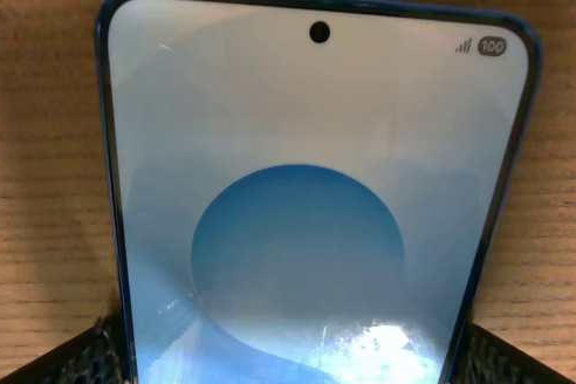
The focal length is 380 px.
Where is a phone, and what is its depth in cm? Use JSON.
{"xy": [316, 121], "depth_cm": 7.3}
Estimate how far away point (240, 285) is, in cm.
8.5
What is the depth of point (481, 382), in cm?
8.4
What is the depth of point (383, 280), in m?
0.09
